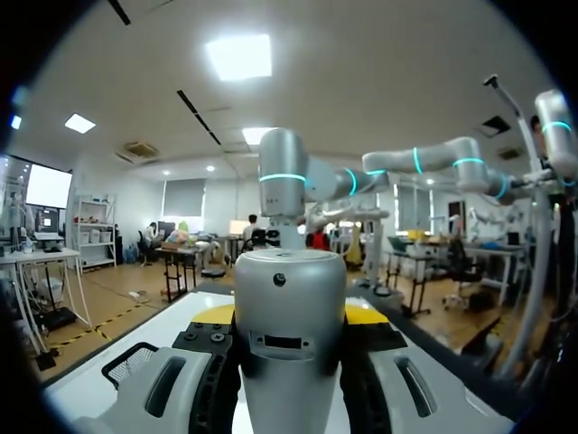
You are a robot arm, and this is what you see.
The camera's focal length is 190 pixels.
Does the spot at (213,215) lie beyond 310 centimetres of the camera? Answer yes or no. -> yes
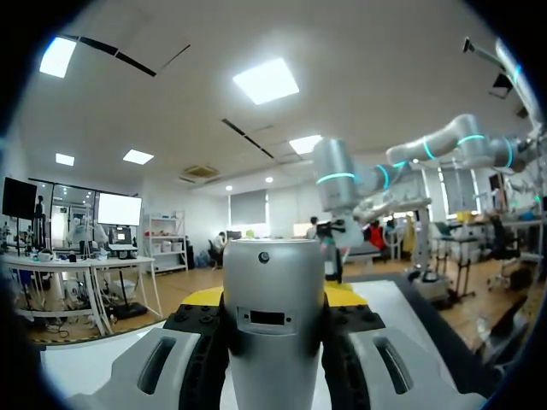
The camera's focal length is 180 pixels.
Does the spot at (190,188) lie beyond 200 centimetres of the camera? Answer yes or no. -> yes
